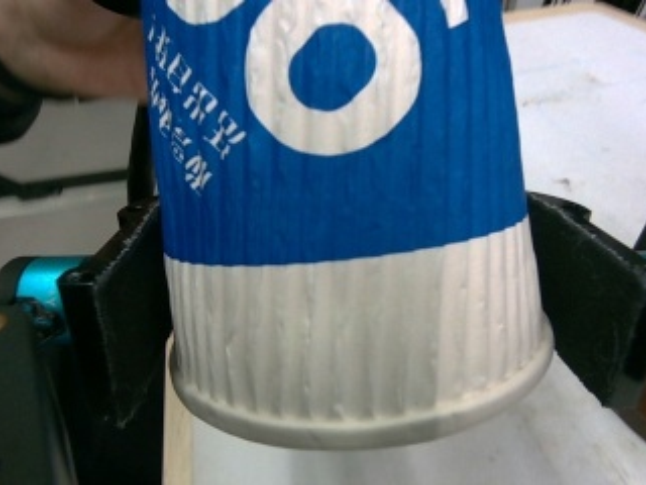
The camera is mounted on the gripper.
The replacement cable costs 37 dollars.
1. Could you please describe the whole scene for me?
A blue and white ridged cup with white lettering is upside down between two black jaws. Behind it is a whitish surface with a light wooden edge, and part of a person's hand shows at the upper left.
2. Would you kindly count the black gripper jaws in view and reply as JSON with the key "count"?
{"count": 2}
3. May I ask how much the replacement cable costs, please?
37 dollars
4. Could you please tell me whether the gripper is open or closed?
The gripper is closed around a cup, with its jaws held apart by it.
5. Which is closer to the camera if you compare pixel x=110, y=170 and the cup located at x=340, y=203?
The cup located at x=340, y=203
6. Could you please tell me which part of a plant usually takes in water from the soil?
The roots
